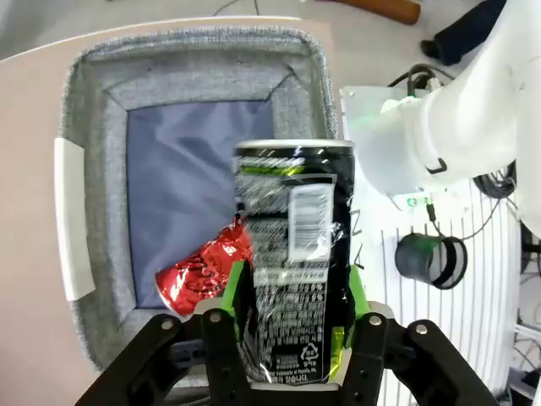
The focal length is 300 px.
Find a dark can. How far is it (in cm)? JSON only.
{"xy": [293, 182], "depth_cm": 11.3}
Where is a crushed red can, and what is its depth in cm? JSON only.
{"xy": [196, 279], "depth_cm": 25.1}
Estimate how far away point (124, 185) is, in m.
0.277
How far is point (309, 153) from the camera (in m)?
0.112
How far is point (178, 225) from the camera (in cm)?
28.1
